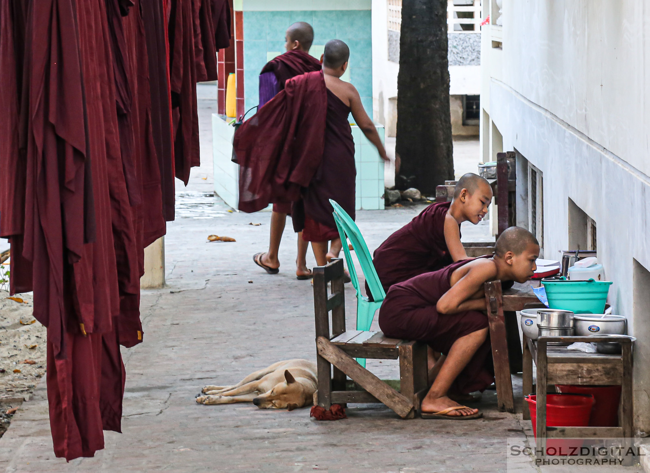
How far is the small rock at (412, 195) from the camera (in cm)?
2434.4
